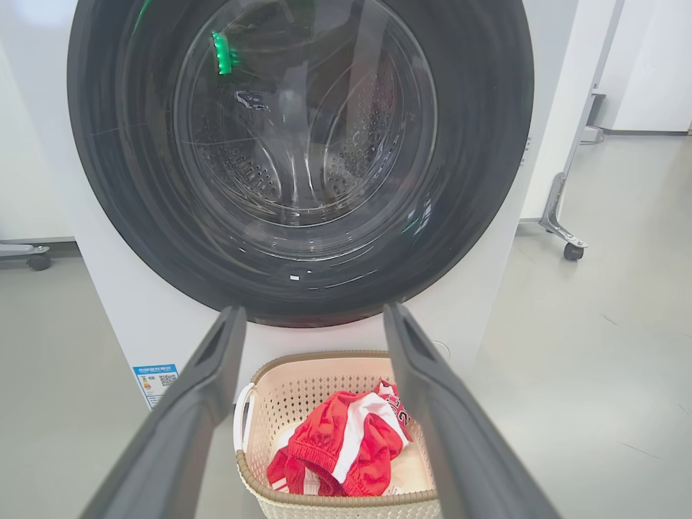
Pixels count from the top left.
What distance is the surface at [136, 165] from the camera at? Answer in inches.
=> 14.6 in
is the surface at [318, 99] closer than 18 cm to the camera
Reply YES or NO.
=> NO
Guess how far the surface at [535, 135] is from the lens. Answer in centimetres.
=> 46.0 cm
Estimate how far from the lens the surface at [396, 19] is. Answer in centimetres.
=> 38.5 cm
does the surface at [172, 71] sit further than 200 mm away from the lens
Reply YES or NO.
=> YES
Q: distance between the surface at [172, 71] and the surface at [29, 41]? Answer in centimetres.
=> 13.9 cm
